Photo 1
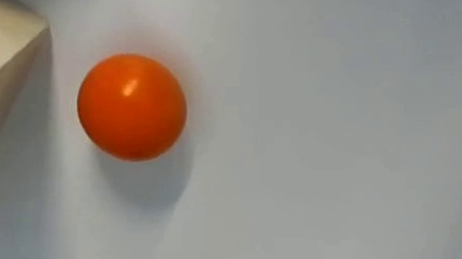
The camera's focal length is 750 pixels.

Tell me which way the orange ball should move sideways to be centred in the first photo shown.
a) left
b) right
b) right
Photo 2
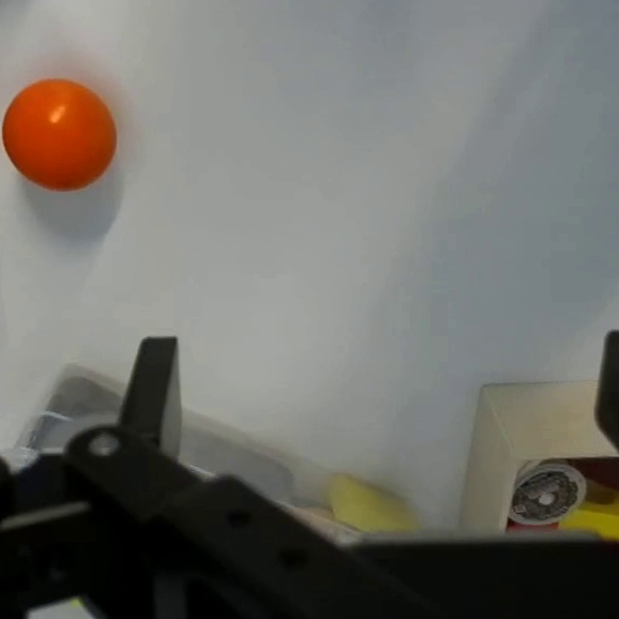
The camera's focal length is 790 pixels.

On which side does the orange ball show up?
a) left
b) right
a) left
